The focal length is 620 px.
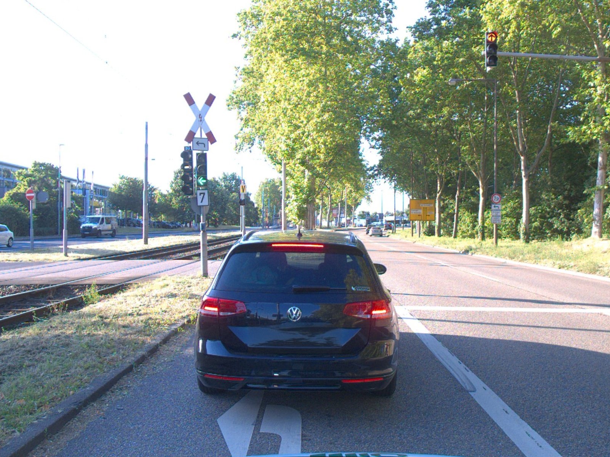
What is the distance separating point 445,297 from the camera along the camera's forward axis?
13374 millimetres

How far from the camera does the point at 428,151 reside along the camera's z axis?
252ft

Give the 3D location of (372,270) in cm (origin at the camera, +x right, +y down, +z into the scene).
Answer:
(55, 33, 498)

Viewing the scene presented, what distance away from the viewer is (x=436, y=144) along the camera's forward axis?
62615 mm

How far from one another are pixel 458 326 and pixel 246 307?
5567 millimetres

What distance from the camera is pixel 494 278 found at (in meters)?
18.5

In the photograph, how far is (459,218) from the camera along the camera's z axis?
76.1 m

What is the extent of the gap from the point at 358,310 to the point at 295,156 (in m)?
37.0

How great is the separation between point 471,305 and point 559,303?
7.24 feet

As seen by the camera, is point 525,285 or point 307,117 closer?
point 525,285

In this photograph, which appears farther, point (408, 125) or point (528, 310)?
point (408, 125)

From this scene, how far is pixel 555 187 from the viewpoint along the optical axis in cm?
5075

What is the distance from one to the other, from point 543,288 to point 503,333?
7.53 m

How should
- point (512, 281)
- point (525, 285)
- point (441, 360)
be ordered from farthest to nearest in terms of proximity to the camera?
point (512, 281) > point (525, 285) > point (441, 360)

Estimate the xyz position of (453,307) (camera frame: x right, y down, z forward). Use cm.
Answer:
(281, 143, 1162)

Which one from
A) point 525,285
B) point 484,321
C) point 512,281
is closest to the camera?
point 484,321

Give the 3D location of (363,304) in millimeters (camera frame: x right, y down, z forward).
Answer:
(450, 557, 4742)

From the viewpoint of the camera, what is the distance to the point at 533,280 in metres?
18.4

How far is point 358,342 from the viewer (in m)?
4.73

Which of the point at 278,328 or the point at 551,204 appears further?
the point at 551,204

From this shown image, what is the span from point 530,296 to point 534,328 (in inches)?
177

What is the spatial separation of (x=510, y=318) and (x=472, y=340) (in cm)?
243

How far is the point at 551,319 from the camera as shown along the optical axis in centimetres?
1027
